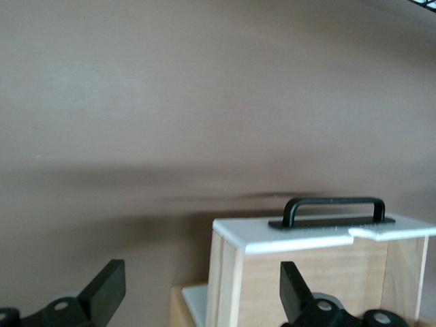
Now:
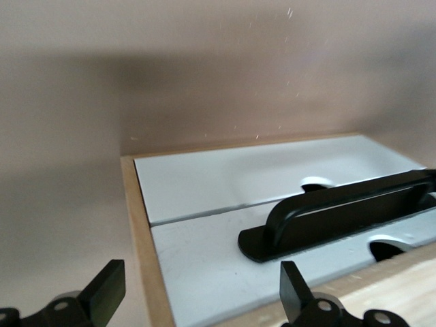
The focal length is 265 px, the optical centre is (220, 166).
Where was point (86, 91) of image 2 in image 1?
[161, 246]
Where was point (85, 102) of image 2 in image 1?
[160, 252]
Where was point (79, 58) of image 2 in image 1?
[162, 229]
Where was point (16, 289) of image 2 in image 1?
out of view
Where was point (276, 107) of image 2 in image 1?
hidden
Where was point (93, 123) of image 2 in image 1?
[162, 264]
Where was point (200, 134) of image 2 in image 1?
hidden
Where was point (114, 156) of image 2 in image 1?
[169, 284]
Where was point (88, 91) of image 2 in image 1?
[163, 246]
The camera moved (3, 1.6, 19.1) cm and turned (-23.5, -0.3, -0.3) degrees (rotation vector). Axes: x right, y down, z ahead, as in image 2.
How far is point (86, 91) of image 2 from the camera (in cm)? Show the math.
Same point in image 1: (161, 246)
Lens distortion: small
Without the rotation = (161, 246) rotated by (23.5, 0.3, 0.3) degrees = (164, 135)
Shift in x = 164 − 86 = 78 px
Pixels from centre = 164 − 220 = -56 px
Depth = (focal length × move right − pixels from centre × move ahead) / shift = (265 × 3 − (-56) × 19.1) / 78 = (795 − (-1069.6)) / 78 = 1864.6 / 78 = 23.9 cm
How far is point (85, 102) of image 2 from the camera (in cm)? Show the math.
Same point in image 1: (160, 252)
Lens distortion: small
Without the rotation = (160, 252) rotated by (23.5, 0.3, 0.3) degrees = (164, 140)
Shift in x = 164 − 85 = 79 px
Pixels from centre = 164 − 220 = -56 px
Depth = (focal length × move right − pixels from centre × move ahead) / shift = (265 × 3 − (-56) × 19.1) / 79 = (795 − (-1069.6)) / 79 = 1864.6 / 79 = 23.6 cm
